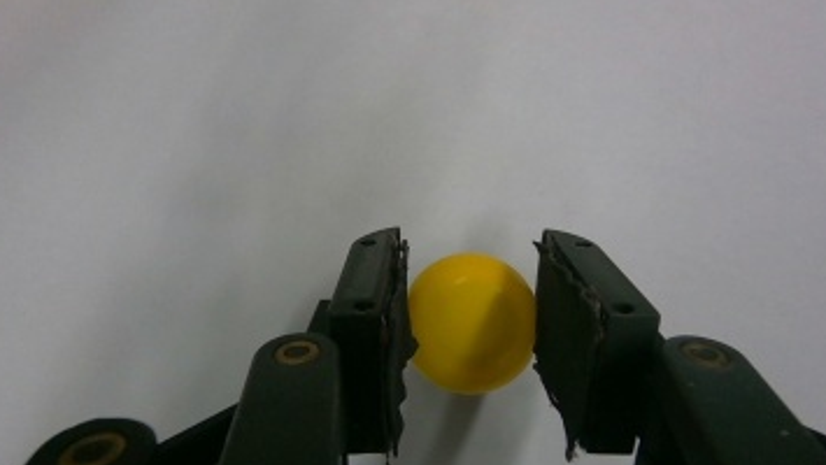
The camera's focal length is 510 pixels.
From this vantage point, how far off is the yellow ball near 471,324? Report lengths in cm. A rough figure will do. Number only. 9
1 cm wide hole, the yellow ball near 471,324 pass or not no
